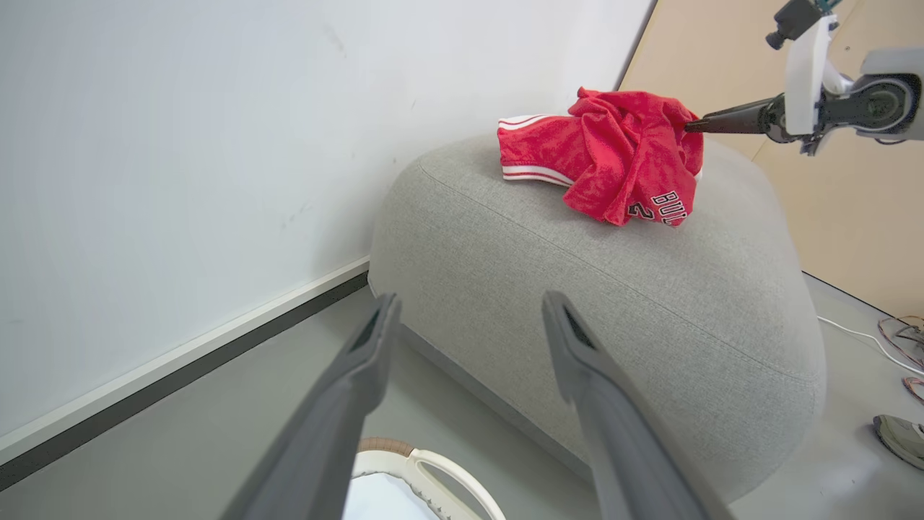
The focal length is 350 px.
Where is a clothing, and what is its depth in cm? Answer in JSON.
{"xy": [614, 150], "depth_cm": 37.5}
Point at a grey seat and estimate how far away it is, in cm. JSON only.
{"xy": [688, 293], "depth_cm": 35.3}
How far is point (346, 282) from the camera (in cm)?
67.3
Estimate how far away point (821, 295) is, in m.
1.20
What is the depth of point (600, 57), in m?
1.17
